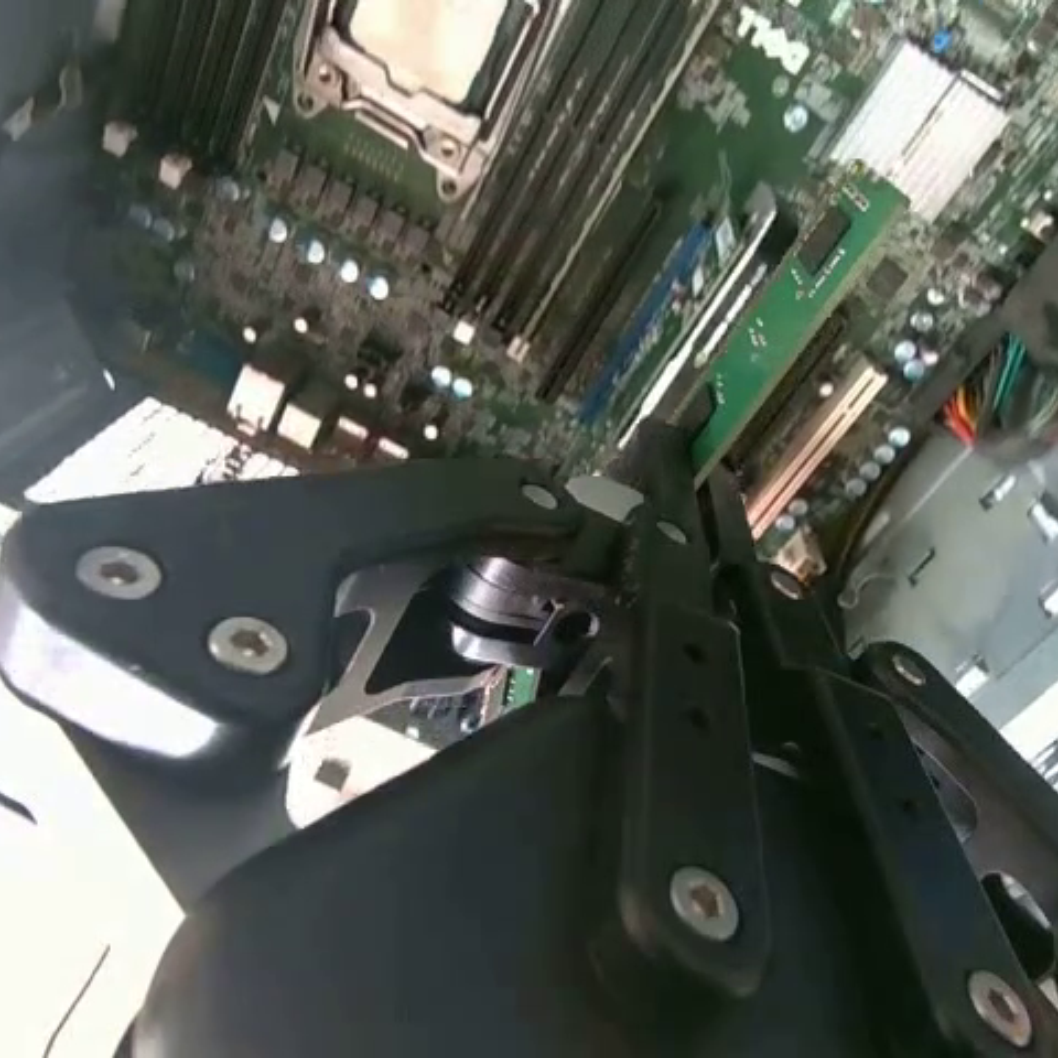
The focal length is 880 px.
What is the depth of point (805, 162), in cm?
30.3
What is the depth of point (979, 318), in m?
0.322
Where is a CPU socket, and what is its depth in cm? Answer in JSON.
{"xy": [433, 76], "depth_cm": 29.1}
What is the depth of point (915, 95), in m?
0.281
